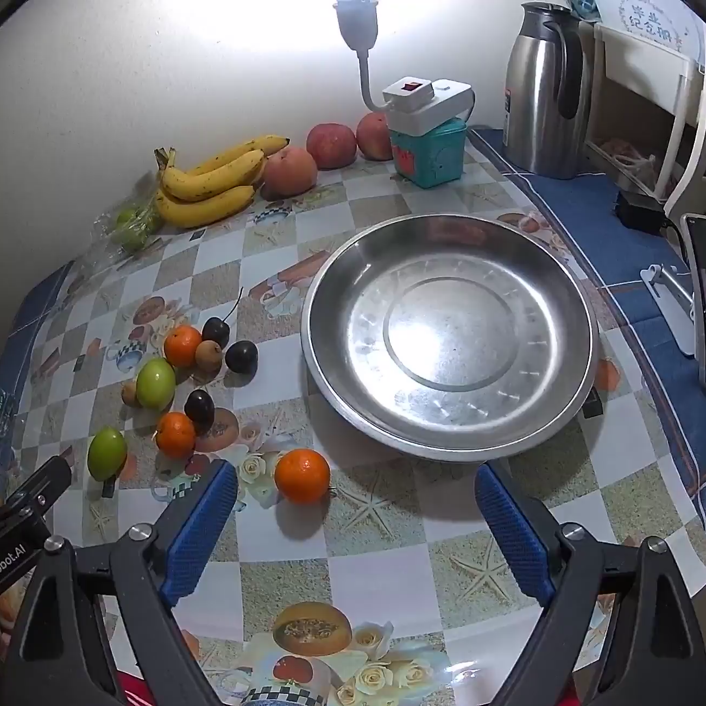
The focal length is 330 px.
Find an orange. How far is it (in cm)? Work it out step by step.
Location: (302, 476)
Edge pixels: (302, 448), (302, 503)
Apparent span = 503 − 448 = 55 px
Real span ≈ 3.6 cm
Distance from the camera = focal length × real span / apparent span = 330 × 3.6 / 55 = 21.6 cm
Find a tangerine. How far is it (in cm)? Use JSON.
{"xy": [175, 432], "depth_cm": 23.3}
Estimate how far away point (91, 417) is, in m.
0.295
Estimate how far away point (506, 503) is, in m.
0.084
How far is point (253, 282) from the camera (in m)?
0.332
